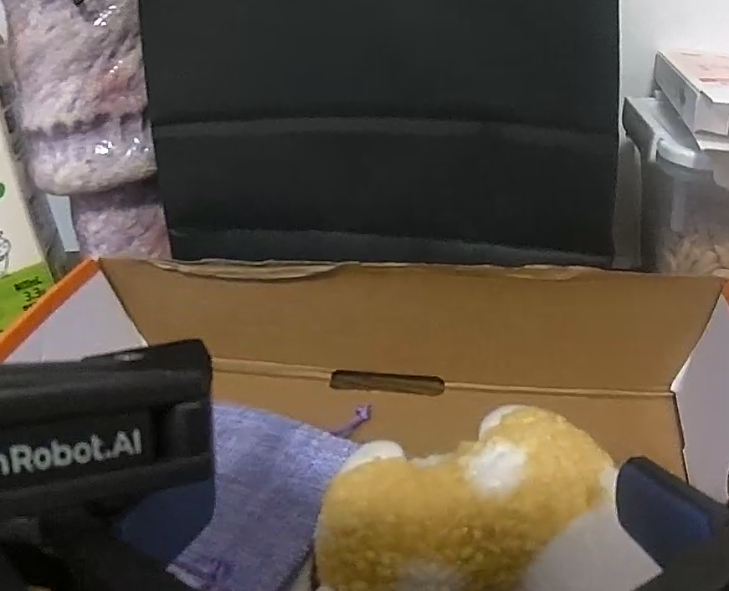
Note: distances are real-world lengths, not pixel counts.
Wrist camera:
The spot at pixel <549, 18> and the spot at pixel <398, 165> are 4.1 in apart.
The distance from the camera to the spot at pixel <379, 371> comes out to 12.4 in.
From the lens, the spot at pixel <398, 20> is about 10.5 in away.
